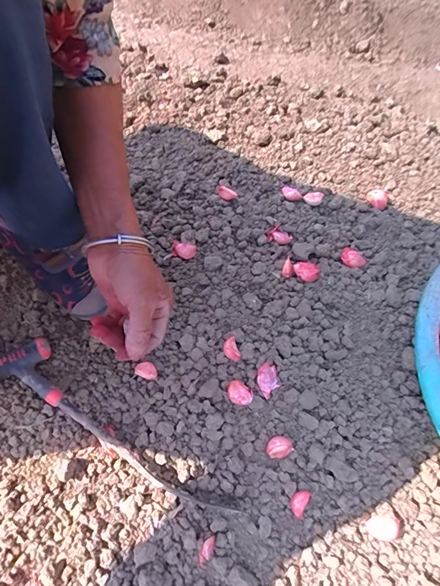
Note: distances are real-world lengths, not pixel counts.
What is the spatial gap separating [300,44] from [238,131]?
37.4 centimetres

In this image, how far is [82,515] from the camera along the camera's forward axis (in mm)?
384

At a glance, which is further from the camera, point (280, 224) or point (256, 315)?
point (280, 224)

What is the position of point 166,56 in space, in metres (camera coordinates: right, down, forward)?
(-0.122, -0.536, 0.835)

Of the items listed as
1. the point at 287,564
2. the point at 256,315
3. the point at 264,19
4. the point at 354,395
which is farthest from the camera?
the point at 264,19

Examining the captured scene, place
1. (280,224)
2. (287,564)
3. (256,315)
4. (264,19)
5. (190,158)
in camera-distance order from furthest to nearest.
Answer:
(264,19), (190,158), (280,224), (256,315), (287,564)

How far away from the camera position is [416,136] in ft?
2.012

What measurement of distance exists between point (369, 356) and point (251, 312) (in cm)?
15.4

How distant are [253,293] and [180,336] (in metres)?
0.113

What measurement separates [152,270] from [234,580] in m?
0.307

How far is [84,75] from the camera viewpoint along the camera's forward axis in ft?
1.014

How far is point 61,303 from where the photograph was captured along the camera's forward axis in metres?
0.465

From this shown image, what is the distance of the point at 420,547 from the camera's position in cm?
36.8

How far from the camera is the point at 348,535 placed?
0.373 meters

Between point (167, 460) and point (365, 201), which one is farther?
point (365, 201)

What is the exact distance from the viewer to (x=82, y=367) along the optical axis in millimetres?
445

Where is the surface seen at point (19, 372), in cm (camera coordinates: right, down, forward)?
(-22.9, 9.1, 42.0)

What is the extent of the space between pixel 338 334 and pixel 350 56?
0.677 metres

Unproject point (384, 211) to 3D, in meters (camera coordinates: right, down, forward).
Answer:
(0.238, -0.118, 0.534)

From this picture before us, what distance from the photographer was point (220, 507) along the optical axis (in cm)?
38.9

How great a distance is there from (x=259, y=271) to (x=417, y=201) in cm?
26.4

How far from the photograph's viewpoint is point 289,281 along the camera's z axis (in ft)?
1.603
